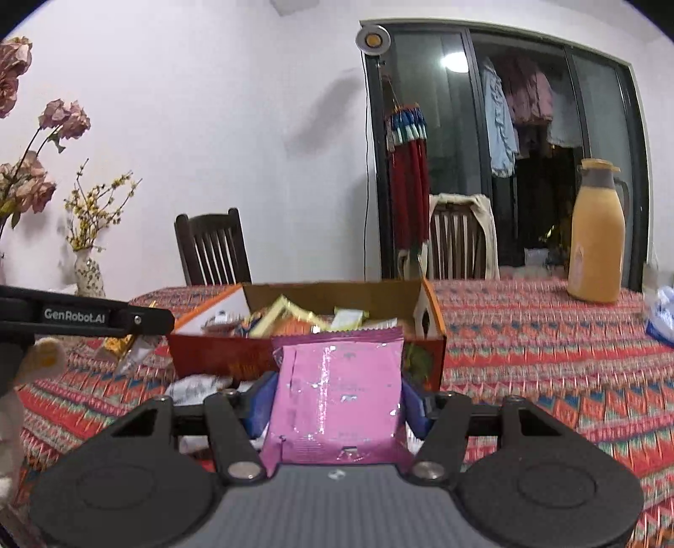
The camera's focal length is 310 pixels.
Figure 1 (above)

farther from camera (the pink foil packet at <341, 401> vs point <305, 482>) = The pink foil packet at <341, 401>.
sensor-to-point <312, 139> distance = 1.86m.
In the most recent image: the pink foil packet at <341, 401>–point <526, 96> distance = 3.28m.
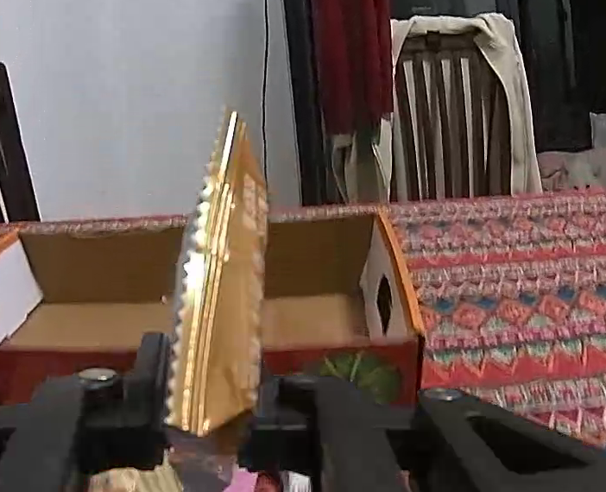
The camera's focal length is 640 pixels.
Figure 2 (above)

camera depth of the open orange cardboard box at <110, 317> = 0.53m.
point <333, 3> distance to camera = 1.57m.
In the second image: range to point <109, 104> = 1.96m.
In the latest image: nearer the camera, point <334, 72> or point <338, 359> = Point <338, 359>.
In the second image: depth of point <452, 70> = 1.70m.
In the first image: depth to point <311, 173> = 1.93m.
